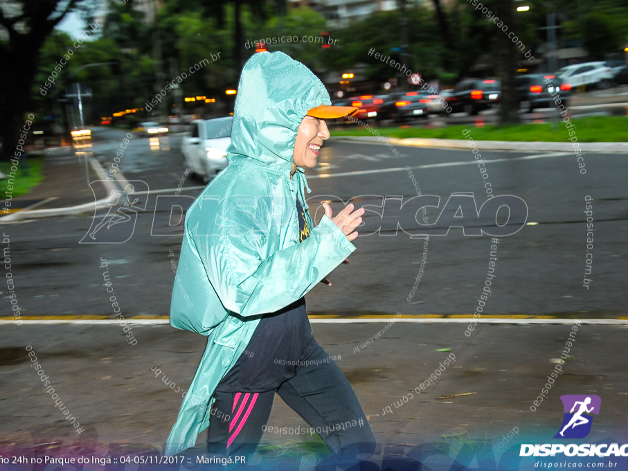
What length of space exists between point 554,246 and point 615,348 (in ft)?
11.4

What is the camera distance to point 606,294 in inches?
257

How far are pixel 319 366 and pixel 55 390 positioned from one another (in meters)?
3.06

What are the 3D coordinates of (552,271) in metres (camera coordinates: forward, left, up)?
(7.42, -2.55, -0.38)

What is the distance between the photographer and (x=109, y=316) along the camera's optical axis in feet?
22.7

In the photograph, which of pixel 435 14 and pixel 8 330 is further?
pixel 435 14

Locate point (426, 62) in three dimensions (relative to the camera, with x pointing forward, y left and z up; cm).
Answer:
(5120, -832, 1283)

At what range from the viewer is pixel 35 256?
409 inches

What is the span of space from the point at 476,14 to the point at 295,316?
2152 inches

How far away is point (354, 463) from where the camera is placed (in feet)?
8.32

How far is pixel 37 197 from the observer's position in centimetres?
1841

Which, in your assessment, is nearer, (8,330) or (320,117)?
(320,117)

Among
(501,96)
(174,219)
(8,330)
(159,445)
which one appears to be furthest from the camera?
(501,96)

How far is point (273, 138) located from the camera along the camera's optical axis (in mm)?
2404

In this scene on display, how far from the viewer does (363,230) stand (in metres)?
10.6

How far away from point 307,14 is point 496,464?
64.1 meters

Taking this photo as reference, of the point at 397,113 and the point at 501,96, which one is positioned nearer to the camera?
the point at 501,96

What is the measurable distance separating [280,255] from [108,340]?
4399mm

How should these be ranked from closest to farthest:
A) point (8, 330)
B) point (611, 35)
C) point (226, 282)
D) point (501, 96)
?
point (226, 282) → point (8, 330) → point (501, 96) → point (611, 35)

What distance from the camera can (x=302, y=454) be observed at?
12.4 feet

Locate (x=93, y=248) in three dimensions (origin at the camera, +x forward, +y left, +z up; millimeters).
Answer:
(10891, 3527, -205)

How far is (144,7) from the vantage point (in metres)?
39.2

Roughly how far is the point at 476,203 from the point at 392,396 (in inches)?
308
